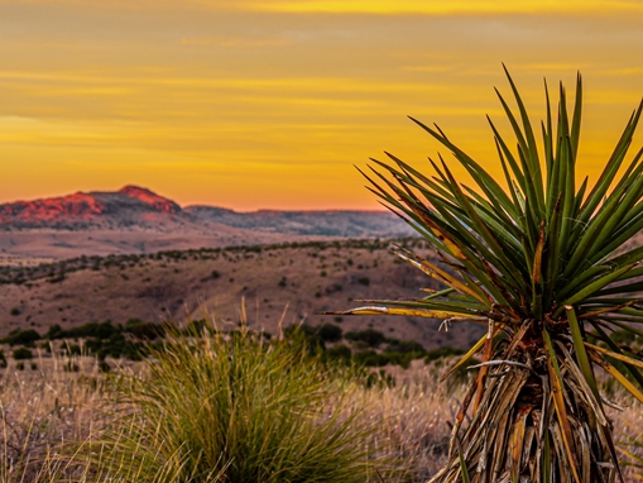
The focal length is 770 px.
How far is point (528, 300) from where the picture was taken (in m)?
2.24

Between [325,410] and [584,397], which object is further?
[325,410]

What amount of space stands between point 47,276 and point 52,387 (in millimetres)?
61640

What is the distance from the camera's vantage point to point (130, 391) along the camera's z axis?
5.74 m

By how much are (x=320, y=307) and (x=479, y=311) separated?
49.0m

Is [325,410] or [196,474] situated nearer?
[196,474]

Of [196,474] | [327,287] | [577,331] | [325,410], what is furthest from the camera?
[327,287]

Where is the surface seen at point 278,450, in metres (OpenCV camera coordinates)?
(-0.26, 1.29, 4.70)

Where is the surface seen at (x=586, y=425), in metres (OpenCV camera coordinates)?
(0.76, 0.53, 2.18)

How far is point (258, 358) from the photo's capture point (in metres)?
5.47

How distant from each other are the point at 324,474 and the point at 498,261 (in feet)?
9.72

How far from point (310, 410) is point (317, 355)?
96 centimetres

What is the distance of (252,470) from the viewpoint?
467 centimetres

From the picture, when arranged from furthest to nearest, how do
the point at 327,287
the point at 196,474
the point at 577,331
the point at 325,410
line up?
the point at 327,287 > the point at 325,410 > the point at 196,474 > the point at 577,331

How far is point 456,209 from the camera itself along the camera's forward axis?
235cm

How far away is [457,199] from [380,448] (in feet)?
13.5

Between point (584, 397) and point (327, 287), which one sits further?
point (327, 287)

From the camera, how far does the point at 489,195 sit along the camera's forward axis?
7.73ft

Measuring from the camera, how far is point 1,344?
32.1 meters

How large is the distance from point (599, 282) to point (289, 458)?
3066 mm

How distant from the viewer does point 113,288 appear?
60817 millimetres

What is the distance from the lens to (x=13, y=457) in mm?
5097

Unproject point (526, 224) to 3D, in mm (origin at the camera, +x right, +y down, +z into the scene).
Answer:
(590, -48, 2204)
